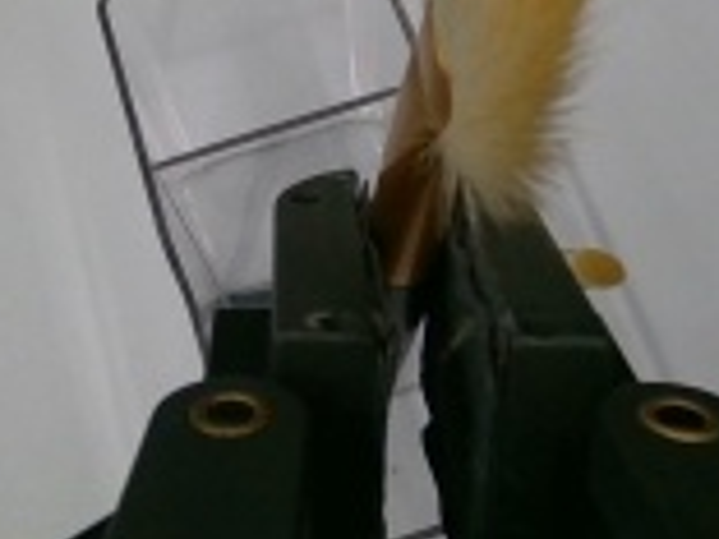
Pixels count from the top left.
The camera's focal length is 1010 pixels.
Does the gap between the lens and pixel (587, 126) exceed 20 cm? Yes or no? Yes
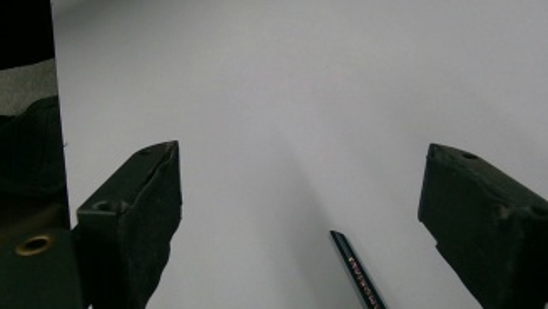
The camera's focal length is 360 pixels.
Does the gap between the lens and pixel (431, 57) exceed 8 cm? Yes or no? Yes
